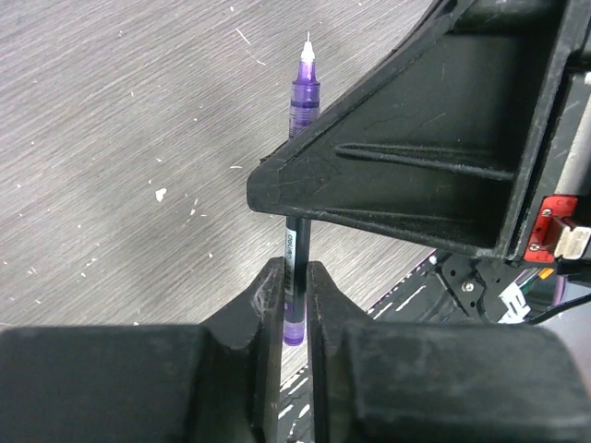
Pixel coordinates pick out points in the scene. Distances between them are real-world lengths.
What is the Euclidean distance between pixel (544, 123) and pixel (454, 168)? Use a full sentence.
The segment joining pixel (544, 123) and pixel (454, 168) has a length of 23 mm.
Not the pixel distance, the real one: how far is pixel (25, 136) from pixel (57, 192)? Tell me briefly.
The straight-line distance between pixel (25, 136) and pixel (57, 192) is 46 mm.
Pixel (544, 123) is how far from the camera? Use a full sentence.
From where the picture was taken, pixel (544, 123) is about 84 mm away.
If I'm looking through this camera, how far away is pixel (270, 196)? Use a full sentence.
Relative to the camera, pixel (270, 196) sits at a depth of 122 mm.
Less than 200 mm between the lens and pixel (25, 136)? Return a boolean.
false
